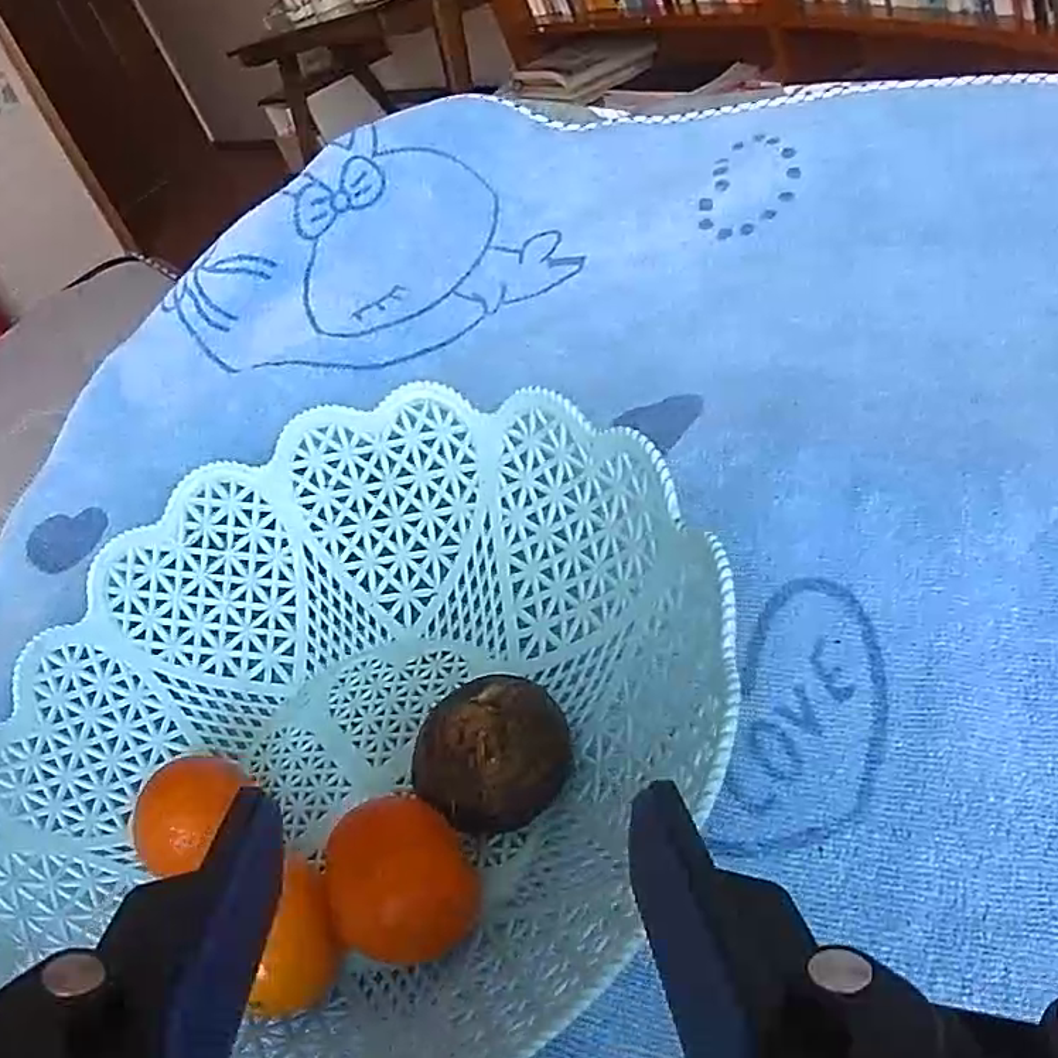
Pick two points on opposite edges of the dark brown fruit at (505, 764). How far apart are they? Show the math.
Actual span ~ 3.7 cm
Opposite edges: (436, 706), (550, 801)
Apparent span = sqrt((550 - 436)**2 + (801 - 706)**2) = 148 px
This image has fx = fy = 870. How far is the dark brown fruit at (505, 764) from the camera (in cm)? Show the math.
Depth = focal length * actual span / apparent span = 870 * 3.7 / 148 = 21.8 cm
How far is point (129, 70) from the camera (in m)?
4.557
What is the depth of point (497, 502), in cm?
25.8
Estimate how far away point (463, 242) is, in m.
0.402
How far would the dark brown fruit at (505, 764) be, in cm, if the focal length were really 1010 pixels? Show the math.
Depth = focal length * actual span / apparent span = 1010 * 3.7 / 148 = 25.2 cm
